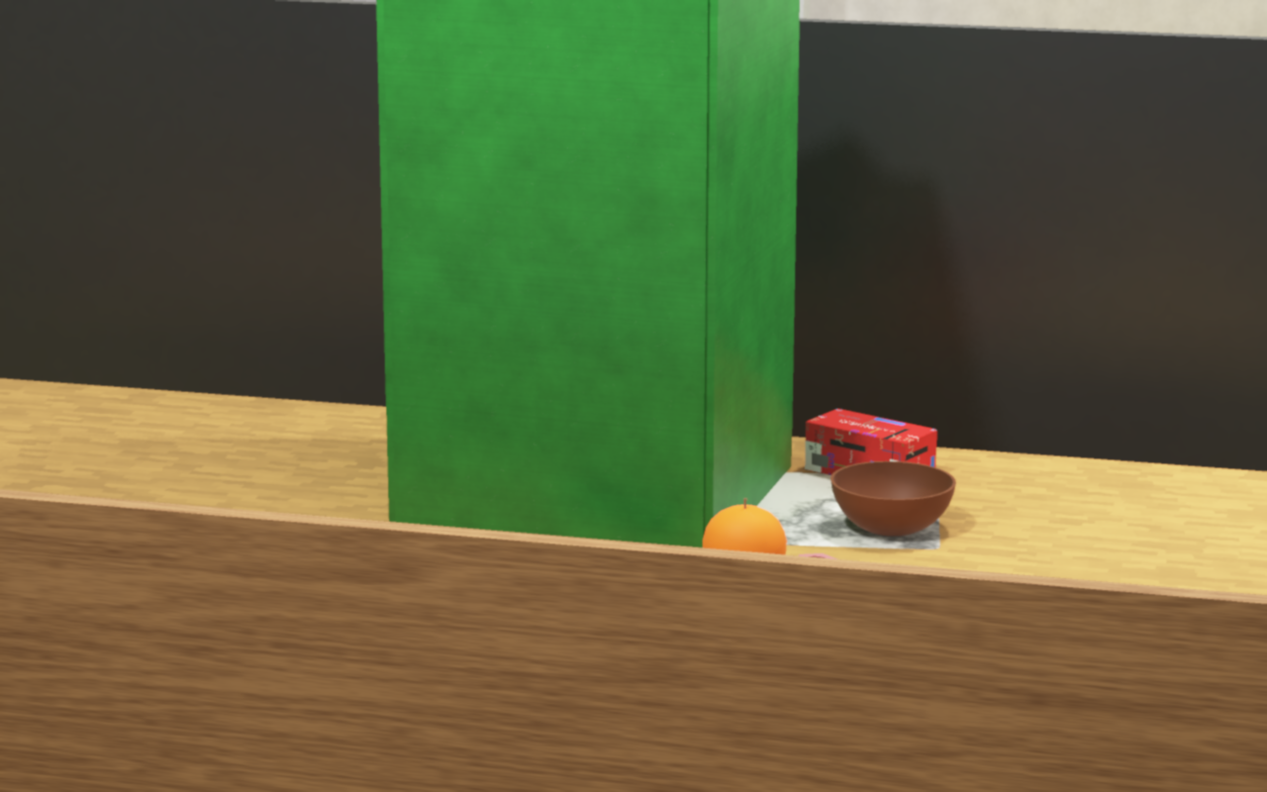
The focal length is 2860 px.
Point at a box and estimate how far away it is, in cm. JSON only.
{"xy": [864, 442], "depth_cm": 302.6}
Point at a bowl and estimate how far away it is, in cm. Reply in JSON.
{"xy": [893, 495], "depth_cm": 294.1}
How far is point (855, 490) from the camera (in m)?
2.932
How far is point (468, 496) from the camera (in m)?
2.871
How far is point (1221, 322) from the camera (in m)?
3.299
